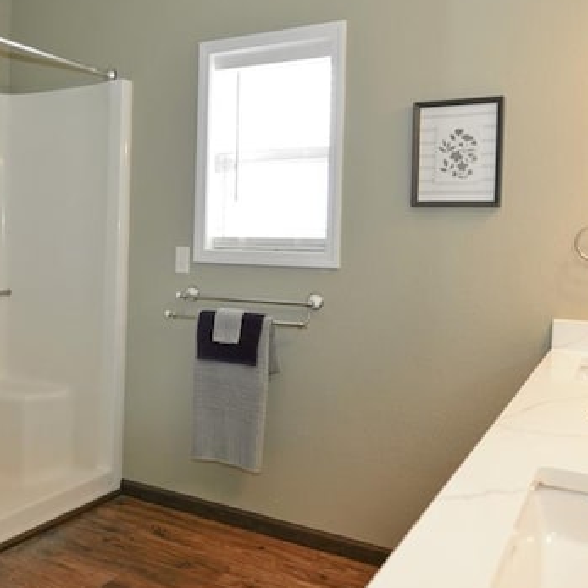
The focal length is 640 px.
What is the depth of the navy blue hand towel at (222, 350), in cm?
248.6
